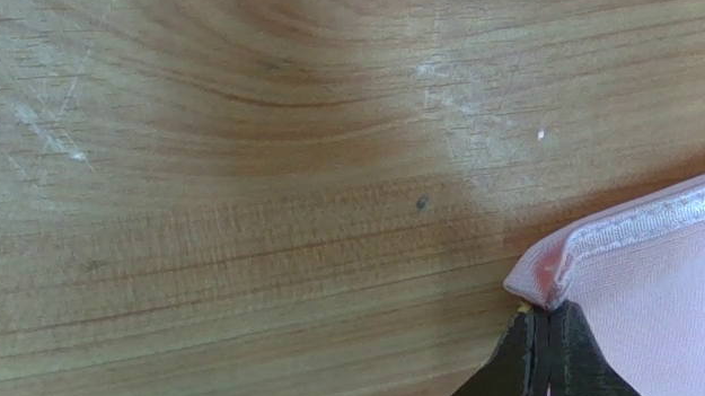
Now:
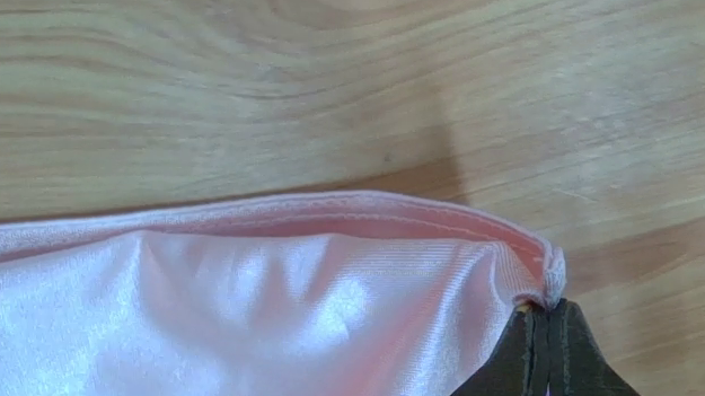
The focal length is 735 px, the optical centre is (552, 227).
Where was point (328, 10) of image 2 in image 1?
out of view
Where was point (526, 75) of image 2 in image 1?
[617, 113]
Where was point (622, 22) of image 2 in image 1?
out of view
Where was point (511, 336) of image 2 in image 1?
on the gripper
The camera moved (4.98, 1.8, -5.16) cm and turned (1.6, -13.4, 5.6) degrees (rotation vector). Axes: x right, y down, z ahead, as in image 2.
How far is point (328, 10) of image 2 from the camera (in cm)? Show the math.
Match in image 1: out of view, so can't triangulate
Estimated depth ≈ 17.2 cm
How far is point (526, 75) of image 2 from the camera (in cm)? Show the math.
Match in image 1: (617, 113)
Lens distortion: small
With the camera's turn undone = (617, 113) rotated by (-1.6, 13.4, -5.6) degrees = (785, 114)
Shift in x = 785 - 526 = 259 px
Pixels from centre = 785 - 552 = 233 px
Depth = (focal length · move right - pixels from centre · move ahead) / shift = (735 · 4.98 - 233 · (-5.16)) / 259 = (3660.3 - (-1202.28)) / 259 = 4862.58 / 259 = 18.8 cm
